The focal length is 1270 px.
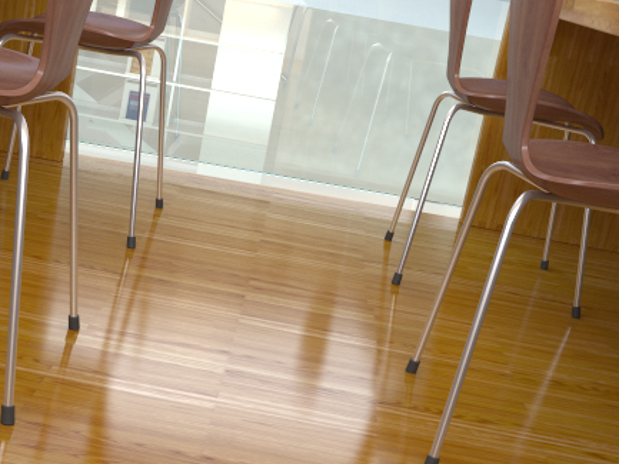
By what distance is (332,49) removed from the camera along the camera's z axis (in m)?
3.27

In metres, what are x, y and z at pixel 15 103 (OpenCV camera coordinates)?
(-0.36, -0.16, 1.54)

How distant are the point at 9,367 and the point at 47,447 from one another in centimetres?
11

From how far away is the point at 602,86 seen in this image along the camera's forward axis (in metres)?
3.26

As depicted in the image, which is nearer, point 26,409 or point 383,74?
point 26,409

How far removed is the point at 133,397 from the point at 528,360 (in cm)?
82

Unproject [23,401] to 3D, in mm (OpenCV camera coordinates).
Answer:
(-365, 217, 1588)

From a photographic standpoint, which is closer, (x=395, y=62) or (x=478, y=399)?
(x=478, y=399)

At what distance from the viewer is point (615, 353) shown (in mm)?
2379

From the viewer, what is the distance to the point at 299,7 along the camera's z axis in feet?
10.6

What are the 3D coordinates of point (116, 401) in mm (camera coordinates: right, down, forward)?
(-255, 225, 1652)

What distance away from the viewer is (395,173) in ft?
11.0

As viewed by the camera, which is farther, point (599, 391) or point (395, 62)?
point (395, 62)

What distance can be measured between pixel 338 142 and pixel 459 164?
320 mm

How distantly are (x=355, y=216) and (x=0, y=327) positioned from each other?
4.79 ft

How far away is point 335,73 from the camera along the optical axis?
329 cm

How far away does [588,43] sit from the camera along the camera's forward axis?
10.6 feet

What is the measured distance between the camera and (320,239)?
285cm

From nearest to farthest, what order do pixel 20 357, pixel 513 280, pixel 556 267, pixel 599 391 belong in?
pixel 20 357 < pixel 599 391 < pixel 513 280 < pixel 556 267

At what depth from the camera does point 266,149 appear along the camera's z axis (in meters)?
3.32

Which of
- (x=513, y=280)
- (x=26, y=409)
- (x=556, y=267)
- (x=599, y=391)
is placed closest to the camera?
(x=26, y=409)

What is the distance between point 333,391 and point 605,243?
1652 millimetres

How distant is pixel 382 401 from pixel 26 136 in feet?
2.23
